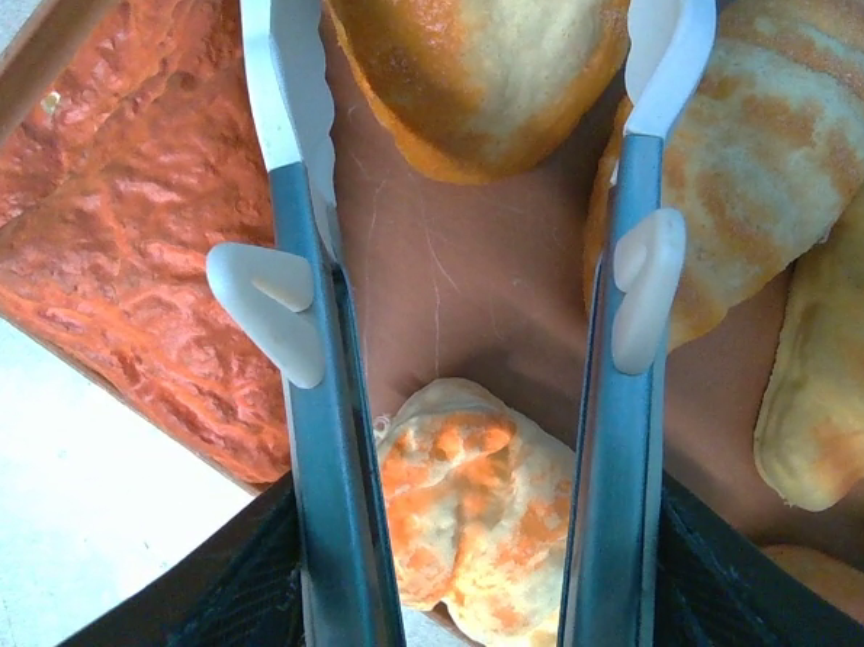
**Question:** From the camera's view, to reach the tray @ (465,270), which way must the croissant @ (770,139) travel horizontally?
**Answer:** Left

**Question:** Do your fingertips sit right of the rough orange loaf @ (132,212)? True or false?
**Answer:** True

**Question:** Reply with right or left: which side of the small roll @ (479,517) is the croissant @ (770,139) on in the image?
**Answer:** Right

